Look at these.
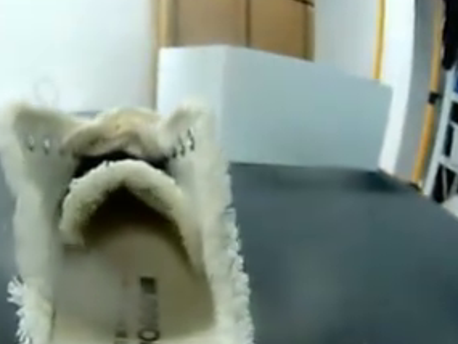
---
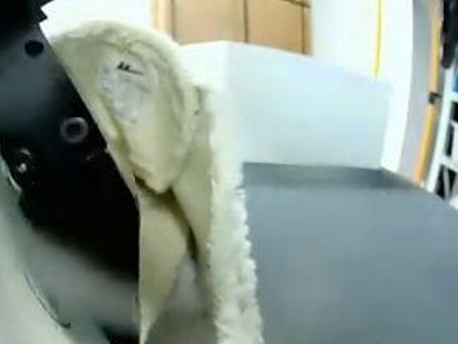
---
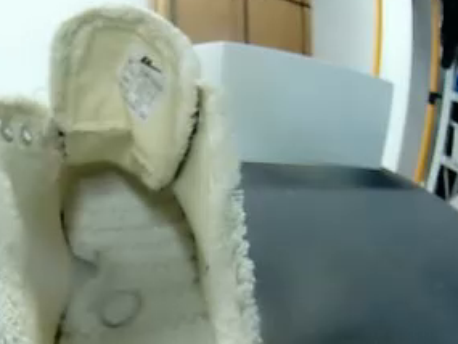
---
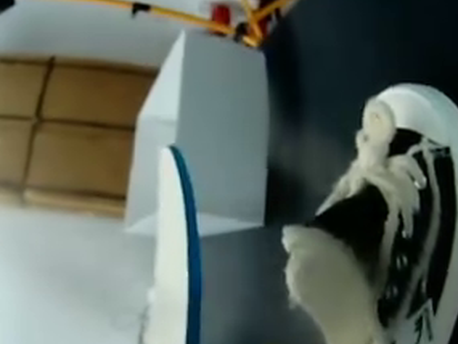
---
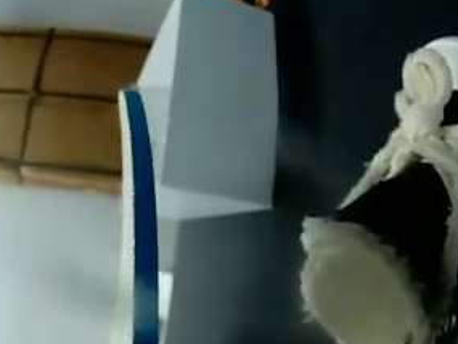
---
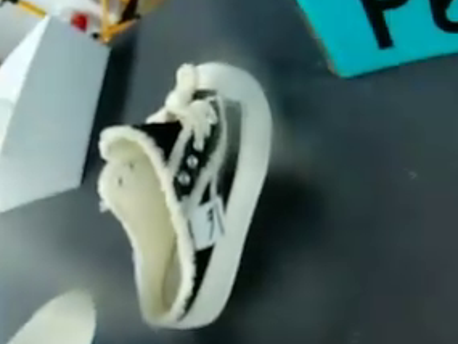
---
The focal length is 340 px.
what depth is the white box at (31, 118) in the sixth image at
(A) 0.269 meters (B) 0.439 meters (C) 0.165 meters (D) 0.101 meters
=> B
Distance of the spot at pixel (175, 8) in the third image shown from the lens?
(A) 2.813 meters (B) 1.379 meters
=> B
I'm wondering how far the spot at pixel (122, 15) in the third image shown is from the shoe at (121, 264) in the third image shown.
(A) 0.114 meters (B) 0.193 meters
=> A
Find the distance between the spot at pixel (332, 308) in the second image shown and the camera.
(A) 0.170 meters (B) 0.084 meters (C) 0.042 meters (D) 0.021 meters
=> A
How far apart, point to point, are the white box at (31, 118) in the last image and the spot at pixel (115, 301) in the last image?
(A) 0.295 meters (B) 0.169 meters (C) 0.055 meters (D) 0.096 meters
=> A
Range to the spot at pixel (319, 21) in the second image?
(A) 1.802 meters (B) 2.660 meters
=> A
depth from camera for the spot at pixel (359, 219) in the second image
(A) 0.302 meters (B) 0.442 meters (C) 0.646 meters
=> A
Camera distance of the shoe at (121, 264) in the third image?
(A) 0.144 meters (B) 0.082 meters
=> A
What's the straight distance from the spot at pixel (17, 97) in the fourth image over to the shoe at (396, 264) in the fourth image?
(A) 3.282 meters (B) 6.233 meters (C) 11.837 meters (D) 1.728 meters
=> D
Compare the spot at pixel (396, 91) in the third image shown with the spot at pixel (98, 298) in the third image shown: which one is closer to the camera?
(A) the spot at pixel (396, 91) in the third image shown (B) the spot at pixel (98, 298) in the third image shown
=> B
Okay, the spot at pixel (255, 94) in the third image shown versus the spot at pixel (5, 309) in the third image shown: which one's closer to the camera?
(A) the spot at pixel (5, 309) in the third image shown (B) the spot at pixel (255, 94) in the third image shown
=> A
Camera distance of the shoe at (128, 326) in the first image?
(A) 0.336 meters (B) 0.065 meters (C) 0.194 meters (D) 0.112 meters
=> D
